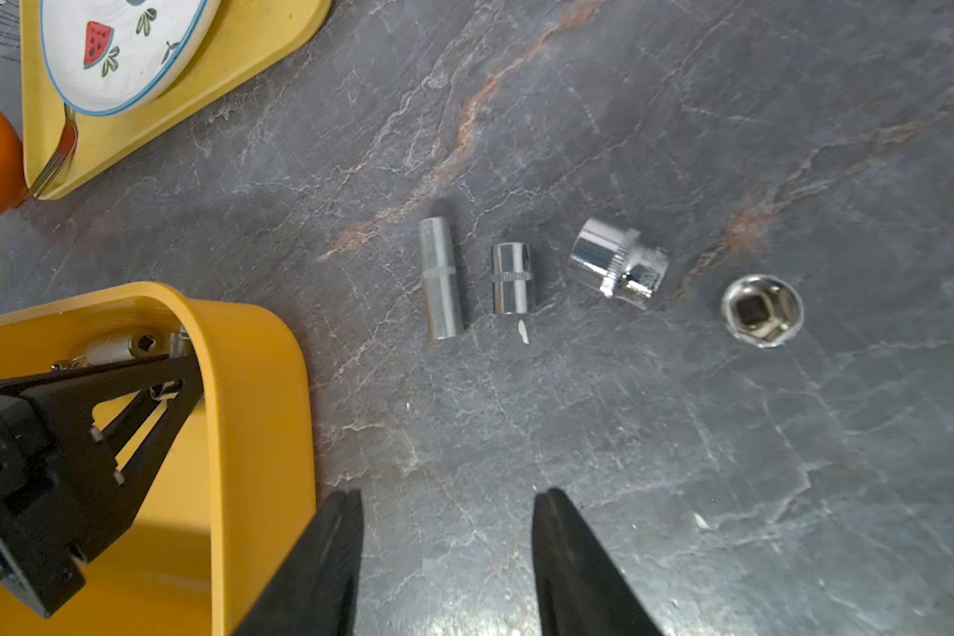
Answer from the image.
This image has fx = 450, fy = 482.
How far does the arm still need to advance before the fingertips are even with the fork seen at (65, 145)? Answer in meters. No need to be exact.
Around 0.28 m

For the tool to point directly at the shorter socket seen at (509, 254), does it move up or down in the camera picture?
Up

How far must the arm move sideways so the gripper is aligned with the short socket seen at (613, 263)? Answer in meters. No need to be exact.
0.05 m to the right

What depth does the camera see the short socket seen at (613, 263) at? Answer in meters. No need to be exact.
Around 0.15 m

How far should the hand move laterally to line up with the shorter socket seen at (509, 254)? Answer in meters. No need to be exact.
0.02 m to the right

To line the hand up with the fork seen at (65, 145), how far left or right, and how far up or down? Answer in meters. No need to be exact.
0.29 m to the left, 0.00 m up

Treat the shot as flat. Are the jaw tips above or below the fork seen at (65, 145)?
Below

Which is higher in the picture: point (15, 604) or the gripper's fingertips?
The gripper's fingertips

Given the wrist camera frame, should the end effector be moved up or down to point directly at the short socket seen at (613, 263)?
Up

